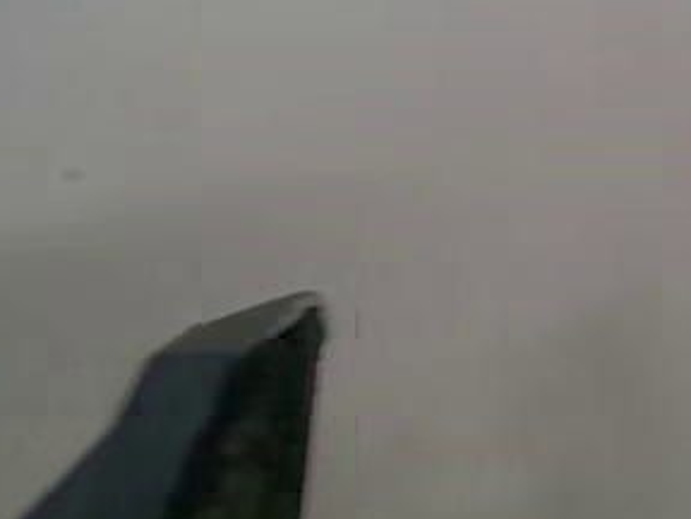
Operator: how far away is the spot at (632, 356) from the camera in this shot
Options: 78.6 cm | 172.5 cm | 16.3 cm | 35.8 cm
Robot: 16.3 cm
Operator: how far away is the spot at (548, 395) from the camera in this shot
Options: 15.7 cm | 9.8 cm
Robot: 15.7 cm
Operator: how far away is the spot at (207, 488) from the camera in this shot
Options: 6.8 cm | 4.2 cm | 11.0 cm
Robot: 6.8 cm
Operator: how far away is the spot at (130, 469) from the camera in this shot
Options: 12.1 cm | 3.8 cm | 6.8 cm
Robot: 6.8 cm
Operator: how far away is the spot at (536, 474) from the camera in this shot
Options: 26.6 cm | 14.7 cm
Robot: 14.7 cm
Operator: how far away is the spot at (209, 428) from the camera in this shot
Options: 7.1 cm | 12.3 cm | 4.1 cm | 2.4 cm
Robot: 7.1 cm
